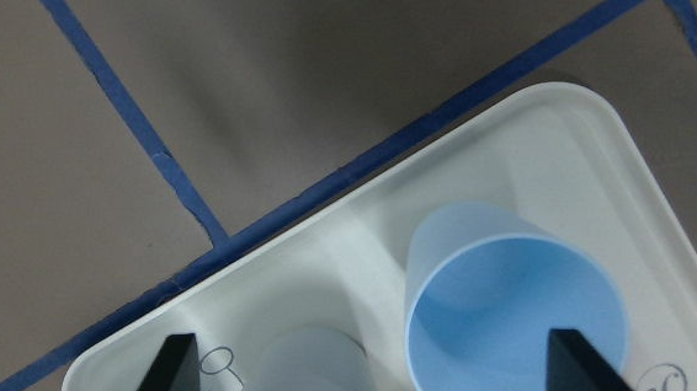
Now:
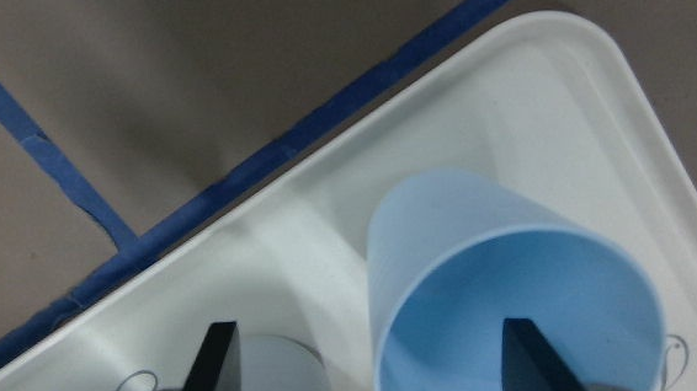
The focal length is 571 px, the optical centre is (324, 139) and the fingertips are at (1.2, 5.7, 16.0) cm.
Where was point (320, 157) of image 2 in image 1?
[375, 185]
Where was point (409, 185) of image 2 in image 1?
[443, 211]
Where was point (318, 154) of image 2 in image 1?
[373, 181]
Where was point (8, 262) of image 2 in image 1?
[130, 249]
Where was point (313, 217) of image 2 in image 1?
[366, 232]
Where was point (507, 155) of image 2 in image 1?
[526, 194]
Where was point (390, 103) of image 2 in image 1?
[433, 145]
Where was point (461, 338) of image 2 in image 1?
[477, 336]
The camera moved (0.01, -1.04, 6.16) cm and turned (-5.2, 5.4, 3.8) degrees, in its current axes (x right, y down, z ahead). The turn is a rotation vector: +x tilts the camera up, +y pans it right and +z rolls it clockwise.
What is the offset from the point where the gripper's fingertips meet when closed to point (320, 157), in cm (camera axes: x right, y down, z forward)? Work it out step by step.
In image 1: (375, 185)
Lens distortion: small
Corrected for the turn = (375, 185) rotated by (5.2, -5.4, -3.8) degrees = (322, 131)
Shift in y = 131 − 157 = -26 px
Pixels from centre = 131 − 139 = -8 px
Depth = (focal length × move down − pixels from centre × move ahead) / shift = (571 × (-1.04) − (-8) × 6.16) / (-26) = (-593.84 − (-49.28)) / (-26) = -544.56 / (-26) = 20.9 cm
Right of the camera = (x − centre x) × depth / focal length = (320 − 324) × 20.9 / 571 = -0.1 cm
Down from the camera = (y − centre y) × depth / focal length = (157 − 139) × 20.9 / 571 = 0.7 cm
Offset = (right, down, depth) − fingertips = (-0.1, 0.7, 20.9) − (1.2, 5.7, 16.0) = (-1.3, -5.0, 4.9) cm
Between the fingers? no
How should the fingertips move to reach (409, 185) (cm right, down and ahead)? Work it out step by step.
In image 1: (443, 211)
Lens distortion: small
Corrected for the turn = (443, 211) rotated by (5.2, -5.4, -3.8) degrees = (390, 152)
Shift in y = 152 − 185 = -33 px
Pixels from centre = 152 − 139 = 13 px
Depth = (focal length × move down − pixels from centre × move ahead) / shift = (571 × (-1.04) − 13 × 6.16) / (-33) = (-593.84 − 80.08) / (-33) = -673.92 / (-33) = 20.4 cm
Right of the camera = (x − centre x) × depth / focal length = (409 − 324) × 20.4 / 571 = 3.0 cm
Down from the camera = (y − centre y) × depth / focal length = (185 − 139) × 20.4 / 571 = 1.6 cm
Offset = (right, down, depth) − fingertips = (3.0, 1.6, 20.4) − (1.2, 5.7, 16.0) = (1.8, -4.1, 4.4) cm
Between the fingers? no
